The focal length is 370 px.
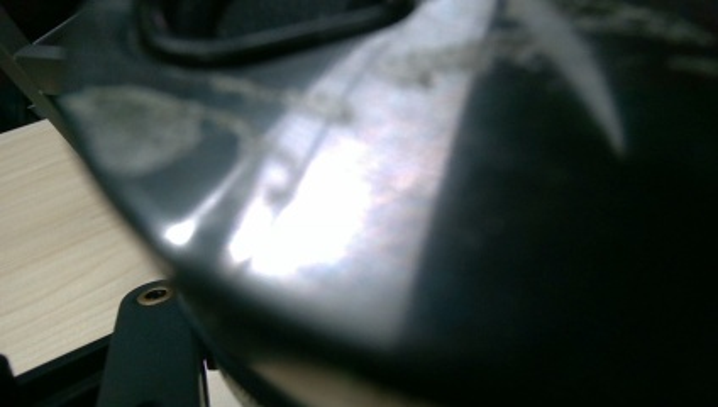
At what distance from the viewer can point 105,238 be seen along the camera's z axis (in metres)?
0.283

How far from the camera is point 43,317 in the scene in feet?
0.792

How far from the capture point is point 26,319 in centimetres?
24.1

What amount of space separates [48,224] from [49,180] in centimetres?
6.0

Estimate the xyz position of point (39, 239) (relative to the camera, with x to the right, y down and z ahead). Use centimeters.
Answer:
(-25.1, 2.9, 28.7)

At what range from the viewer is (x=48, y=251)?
0.278m

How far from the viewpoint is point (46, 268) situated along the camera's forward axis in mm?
268

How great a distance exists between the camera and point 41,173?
1.114 ft

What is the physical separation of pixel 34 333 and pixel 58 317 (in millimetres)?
14

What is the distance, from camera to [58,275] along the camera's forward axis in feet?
0.864

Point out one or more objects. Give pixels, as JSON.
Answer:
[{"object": "shiny lid", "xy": [356, 195]}]

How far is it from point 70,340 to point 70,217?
11.6 centimetres

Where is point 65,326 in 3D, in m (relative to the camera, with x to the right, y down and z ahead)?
(-0.190, 0.080, 0.236)

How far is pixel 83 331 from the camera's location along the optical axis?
23.3 cm
